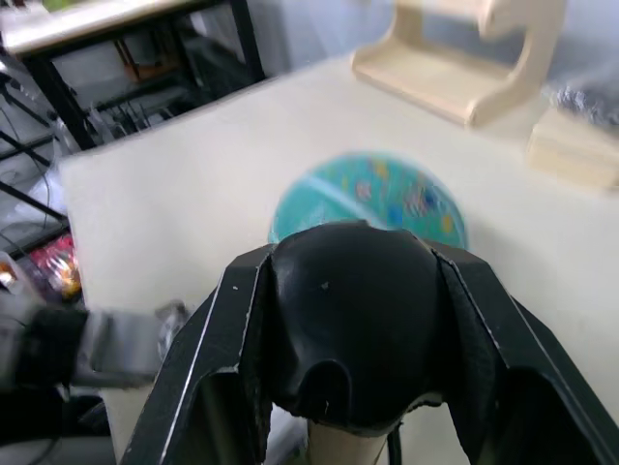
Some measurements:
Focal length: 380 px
What is the depth value of the handle @ (340, 448)? Report lengths in m. Tell me briefly. Maybe 0.07 m.
Answer this for the image: point (350, 303) closer to the camera than the ball @ (368, 200)? (yes/no) yes
How far away from the viewer does point (395, 301) sit? Report lengths in m. Tell me briefly. It's roughly 0.07 m from the lens.
For point (468, 277) and point (29, 314), whose distance to the camera is larger? Tell me briefly. Point (29, 314) sits farther back.
Measure how far the ball @ (368, 200) and the handle @ (340, 448) are from each other. Report lengths in m. Tell me briefly. Estimated: 0.24 m.
